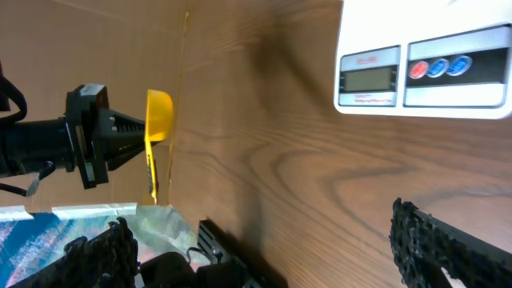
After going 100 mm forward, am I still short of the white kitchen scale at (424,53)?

Yes.

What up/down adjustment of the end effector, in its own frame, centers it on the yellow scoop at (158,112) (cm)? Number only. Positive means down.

2.2

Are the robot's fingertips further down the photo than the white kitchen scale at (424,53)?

Yes.

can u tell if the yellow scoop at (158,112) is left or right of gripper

left

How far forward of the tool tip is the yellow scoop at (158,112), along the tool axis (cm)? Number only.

21.6

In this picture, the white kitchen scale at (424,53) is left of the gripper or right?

right

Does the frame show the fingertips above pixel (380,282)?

Yes.

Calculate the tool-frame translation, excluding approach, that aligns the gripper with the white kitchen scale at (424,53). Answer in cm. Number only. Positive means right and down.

(13.9, -5.0)

